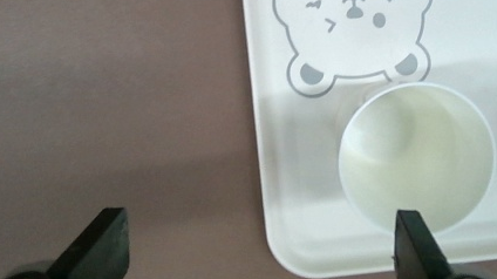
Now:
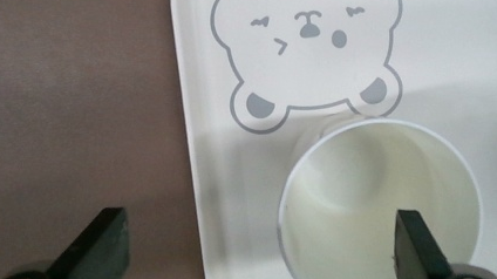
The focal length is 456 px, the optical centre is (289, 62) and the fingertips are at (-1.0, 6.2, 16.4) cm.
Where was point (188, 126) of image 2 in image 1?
[253, 90]
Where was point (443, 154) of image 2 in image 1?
[466, 115]
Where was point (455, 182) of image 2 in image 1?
[474, 139]
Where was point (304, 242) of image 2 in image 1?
[345, 187]
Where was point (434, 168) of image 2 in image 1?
[457, 126]
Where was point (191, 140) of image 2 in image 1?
[256, 101]
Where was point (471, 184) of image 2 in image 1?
[489, 141]
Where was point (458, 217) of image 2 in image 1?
[475, 164]
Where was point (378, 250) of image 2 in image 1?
[408, 192]
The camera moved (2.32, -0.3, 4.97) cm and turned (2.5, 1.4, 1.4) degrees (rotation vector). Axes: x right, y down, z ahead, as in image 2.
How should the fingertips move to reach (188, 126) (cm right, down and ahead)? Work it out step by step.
Same point in image 1: (253, 90)
Lens distortion: small
Corrected for the turn = (253, 90) rotated by (-2.5, -1.4, -1.4) degrees = (243, 111)
Parallax in x = 243 − 188 = 55 px
Pixels from centre = 243 − 289 = -46 px
Depth = (focal length × move right − pixels from centre × move ahead) ÷ parallax = (456 × 2.32 − (-46) × 4.97) ÷ 55 = (1057.92 − (-228.62)) ÷ 55 = 1286.54 ÷ 55 = 23.4 cm
Right of the camera = (x − centre x) × depth ÷ focal length = (188 − 289) × 23.4 ÷ 456 = -5.2 cm
Down from the camera = (y − centre y) × depth ÷ focal length = (126 − 62) × 23.4 ÷ 456 = 3.3 cm
Offset = (right, down, depth) − fingertips = (-5.2, 3.3, 23.4) − (-1.0, 6.2, 16.4) = (-4.2, -2.9, 7.0) cm
Between the fingers? no
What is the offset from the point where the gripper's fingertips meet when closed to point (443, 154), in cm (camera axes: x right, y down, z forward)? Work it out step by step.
Same point in image 1: (466, 115)
Lens distortion: small
Corrected for the turn = (466, 115) rotated by (-2.5, -1.4, -1.4) degrees = (456, 130)
Parallax in y = 130 − 154 = -24 px
Pixels from centre = 130 − 62 = 68 px
Depth = (focal length × move down − pixels from centre × move ahead) ÷ parallax = (456 × (-0.3) − 68 × 4.97) ÷ (-24) = (-136.8 − 337.96) ÷ (-24) = -474.76 ÷ (-24) = 19.8 cm
Right of the camera = (x − centre x) × depth ÷ focal length = (443 − 289) × 19.8 ÷ 456 = 6.7 cm
Down from the camera = (y − centre y) × depth ÷ focal length = (154 − 62) × 19.8 ÷ 456 = 4.0 cm
Offset = (right, down, depth) − fingertips = (6.7, 4.0, 19.8) − (-1.0, 6.2, 16.4) = (7.7, -2.2, 3.4) cm
Between the fingers? no
